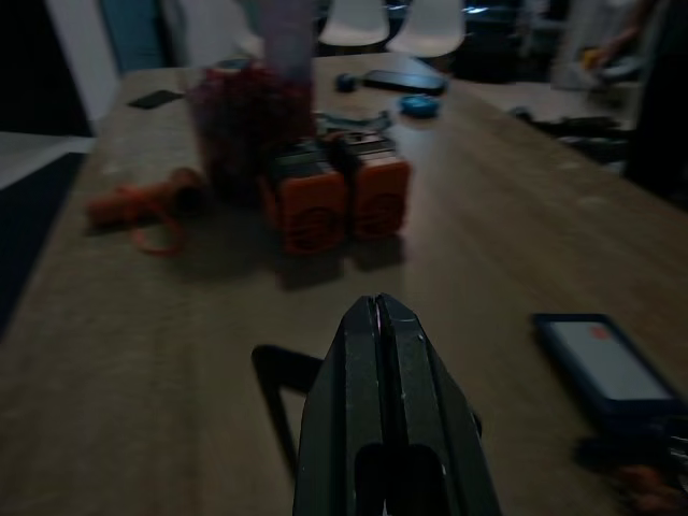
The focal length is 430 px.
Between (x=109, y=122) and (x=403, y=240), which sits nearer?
(x=403, y=240)

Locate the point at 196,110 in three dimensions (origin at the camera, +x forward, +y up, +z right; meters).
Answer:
(0.445, 0.157, -0.151)

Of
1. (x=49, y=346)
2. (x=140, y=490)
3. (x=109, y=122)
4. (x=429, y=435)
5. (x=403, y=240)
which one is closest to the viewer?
(x=429, y=435)

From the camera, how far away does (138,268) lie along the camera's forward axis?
0.393 metres

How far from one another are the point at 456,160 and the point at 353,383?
549 millimetres

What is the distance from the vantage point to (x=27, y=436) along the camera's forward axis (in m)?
0.260

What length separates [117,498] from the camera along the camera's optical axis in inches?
9.27

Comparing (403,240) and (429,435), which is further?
(403,240)

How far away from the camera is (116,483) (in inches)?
9.51

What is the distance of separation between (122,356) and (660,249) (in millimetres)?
502

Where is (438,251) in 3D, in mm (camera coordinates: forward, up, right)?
(420, 10, 94)

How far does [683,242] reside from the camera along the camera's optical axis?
437 mm

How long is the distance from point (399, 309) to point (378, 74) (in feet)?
2.734

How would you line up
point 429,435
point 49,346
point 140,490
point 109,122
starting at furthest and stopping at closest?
1. point 109,122
2. point 49,346
3. point 140,490
4. point 429,435

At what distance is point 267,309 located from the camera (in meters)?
0.359

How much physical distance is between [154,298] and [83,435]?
0.125 meters

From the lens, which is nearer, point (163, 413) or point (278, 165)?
point (163, 413)

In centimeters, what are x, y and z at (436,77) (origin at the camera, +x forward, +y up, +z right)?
(83.9, 36.0, 18.7)

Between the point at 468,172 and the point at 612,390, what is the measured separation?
13.44 inches

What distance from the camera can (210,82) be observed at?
42.1 centimetres

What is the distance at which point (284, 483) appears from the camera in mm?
246

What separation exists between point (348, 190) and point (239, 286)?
0.436 ft

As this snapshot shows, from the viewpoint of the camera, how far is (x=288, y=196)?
0.364 metres
